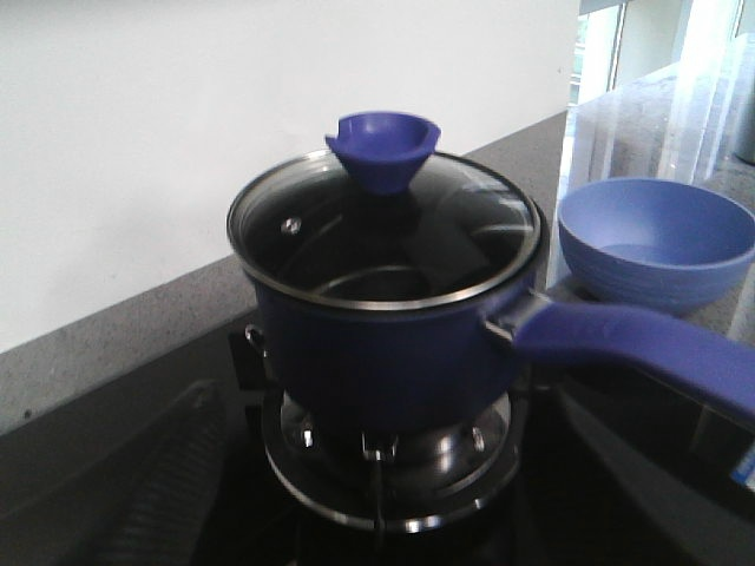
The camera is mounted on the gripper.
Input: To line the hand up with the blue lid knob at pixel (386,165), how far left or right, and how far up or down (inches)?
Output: 0.3 in to the right / 0.7 in up.
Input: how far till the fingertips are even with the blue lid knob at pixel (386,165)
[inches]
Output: Approx. 7.0 in.
